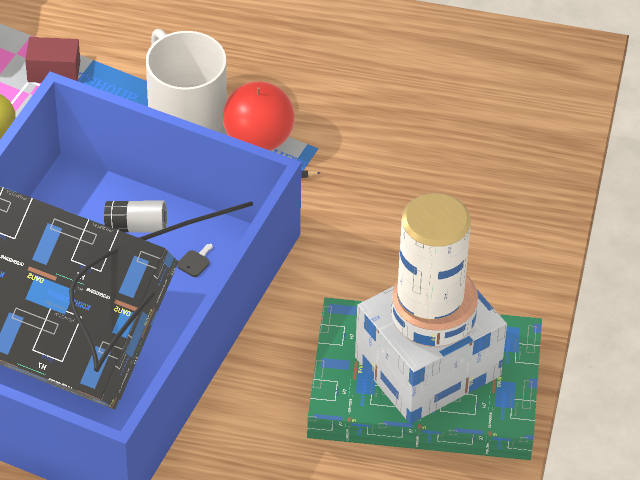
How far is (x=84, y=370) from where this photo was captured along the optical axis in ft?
8.82

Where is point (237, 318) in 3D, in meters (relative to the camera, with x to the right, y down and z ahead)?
(-0.086, 0.082, 2.778)

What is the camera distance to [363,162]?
9.717 ft

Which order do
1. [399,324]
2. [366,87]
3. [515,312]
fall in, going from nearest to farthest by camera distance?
[399,324], [515,312], [366,87]

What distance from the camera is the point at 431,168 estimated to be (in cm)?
295.8

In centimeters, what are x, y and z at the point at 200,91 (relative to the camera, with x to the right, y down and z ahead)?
(-13.1, -16.2, 291.5)

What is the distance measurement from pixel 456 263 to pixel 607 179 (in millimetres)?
1286

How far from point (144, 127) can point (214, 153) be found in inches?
3.29

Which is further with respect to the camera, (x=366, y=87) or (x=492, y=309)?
(x=366, y=87)

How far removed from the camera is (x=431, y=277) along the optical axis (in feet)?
8.42

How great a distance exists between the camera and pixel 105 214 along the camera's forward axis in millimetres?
2759

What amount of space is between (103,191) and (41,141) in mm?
90

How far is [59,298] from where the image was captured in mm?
2712

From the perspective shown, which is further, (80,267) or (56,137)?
(56,137)

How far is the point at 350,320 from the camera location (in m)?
2.78

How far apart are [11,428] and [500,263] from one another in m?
0.57

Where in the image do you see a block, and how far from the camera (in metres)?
(52,58), 3.004 metres

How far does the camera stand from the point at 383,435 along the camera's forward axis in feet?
8.87

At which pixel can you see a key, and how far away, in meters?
(195, 261), 2.859 meters
